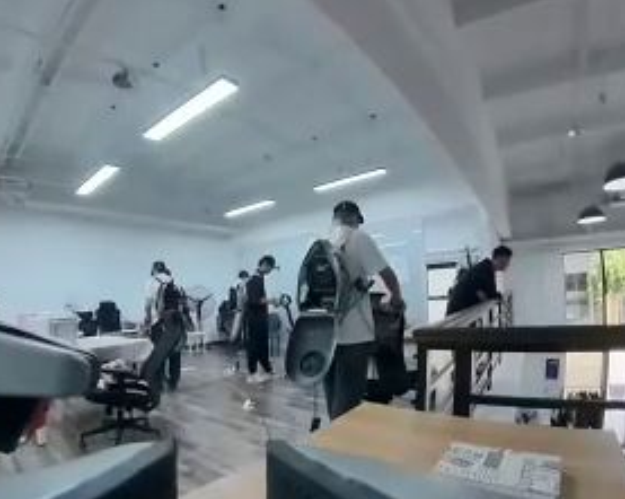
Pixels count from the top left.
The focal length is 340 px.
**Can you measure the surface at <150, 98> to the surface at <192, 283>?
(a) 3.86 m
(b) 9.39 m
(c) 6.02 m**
(a)

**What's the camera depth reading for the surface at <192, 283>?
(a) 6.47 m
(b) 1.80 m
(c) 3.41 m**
(a)

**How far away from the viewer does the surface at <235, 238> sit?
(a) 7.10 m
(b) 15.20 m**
(a)

